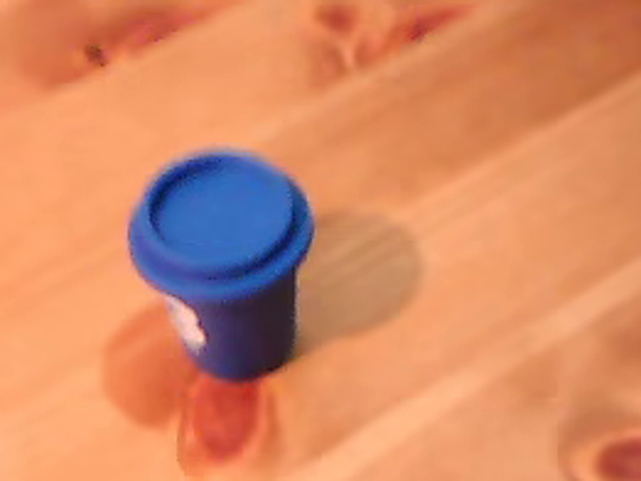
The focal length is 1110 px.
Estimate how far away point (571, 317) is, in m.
0.247
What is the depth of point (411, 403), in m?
0.238
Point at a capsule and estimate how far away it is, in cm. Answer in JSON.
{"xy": [224, 256], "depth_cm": 21.3}
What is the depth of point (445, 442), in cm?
23.1
